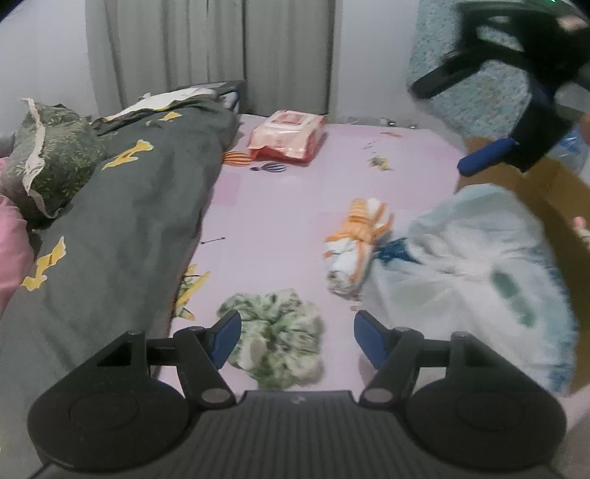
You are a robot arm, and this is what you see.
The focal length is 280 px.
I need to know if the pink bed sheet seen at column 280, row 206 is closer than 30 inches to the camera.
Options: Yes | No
Yes
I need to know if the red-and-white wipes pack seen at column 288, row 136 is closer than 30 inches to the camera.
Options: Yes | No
Yes
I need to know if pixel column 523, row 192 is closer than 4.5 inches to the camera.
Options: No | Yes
No
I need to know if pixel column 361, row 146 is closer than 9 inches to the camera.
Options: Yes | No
No
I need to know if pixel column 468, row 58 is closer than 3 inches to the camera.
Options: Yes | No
No
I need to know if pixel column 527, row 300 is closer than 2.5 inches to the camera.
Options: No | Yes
No
